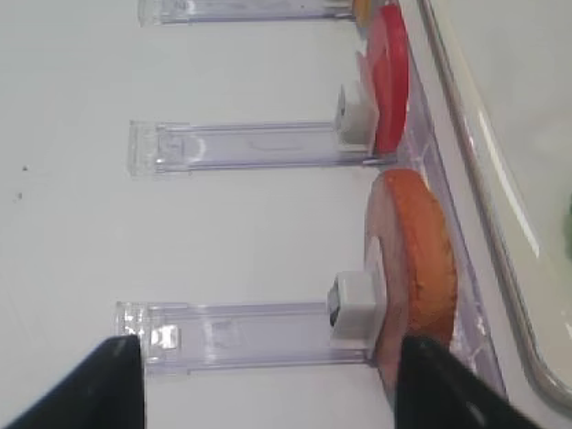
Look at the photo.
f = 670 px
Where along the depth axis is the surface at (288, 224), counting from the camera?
~274 millimetres
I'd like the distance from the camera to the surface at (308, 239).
~270 millimetres
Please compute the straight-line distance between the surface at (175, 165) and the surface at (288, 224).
~57 millimetres
